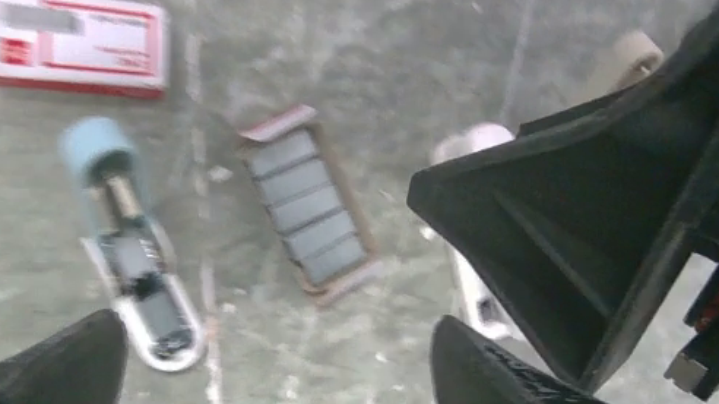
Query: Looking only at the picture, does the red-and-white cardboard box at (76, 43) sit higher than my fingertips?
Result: Yes.
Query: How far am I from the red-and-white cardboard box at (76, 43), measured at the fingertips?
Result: 6.5 in.
